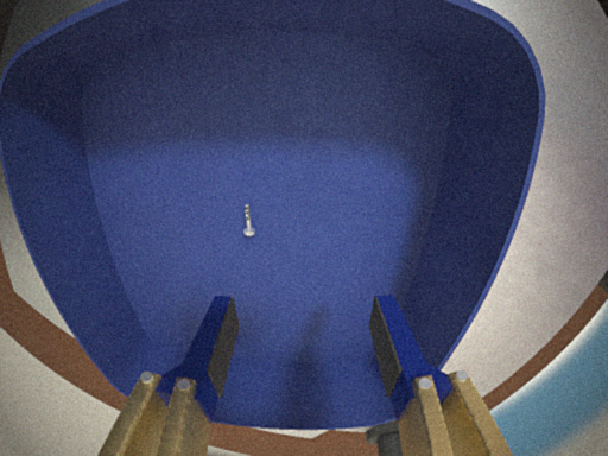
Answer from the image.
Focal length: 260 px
the point at (517,274) observed depth:
0.21m
nearest pick (the point at (308,276), the bolt at pixel (248,222)):
The bolt at pixel (248,222)
point-to-point distance the bolt at pixel (248,222)–the bin at pixel (320,164):
0.06m
camera-to-bin at pixel (320,164) distance:
0.16m
lens-to-point at (344,131) distance:
0.15m
